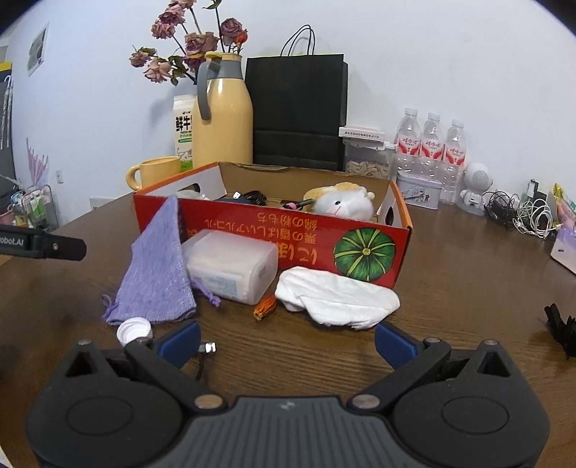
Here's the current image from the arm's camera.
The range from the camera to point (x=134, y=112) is 79.5 centimeters.
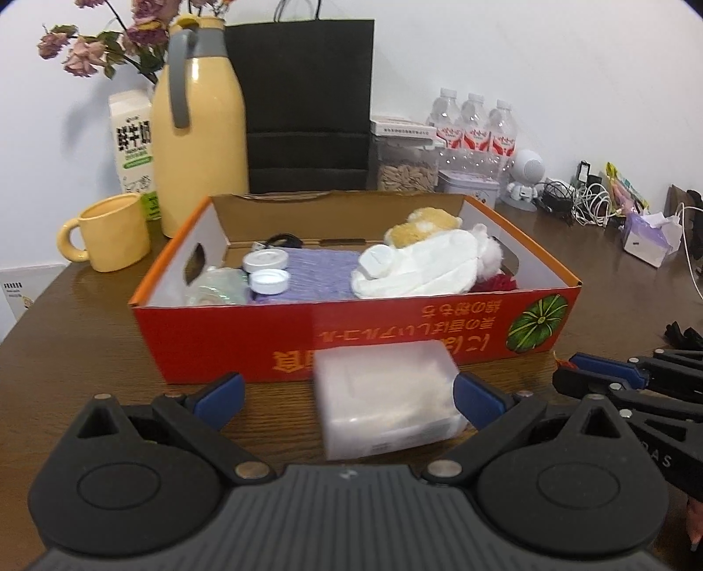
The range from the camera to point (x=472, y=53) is 50.0 centimeters.
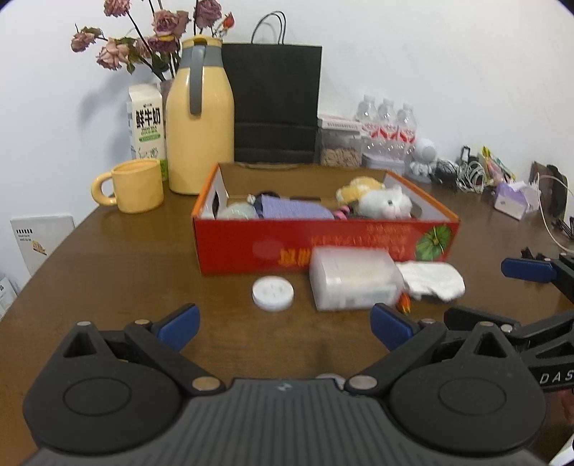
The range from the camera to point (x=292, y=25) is 54.5 centimeters.
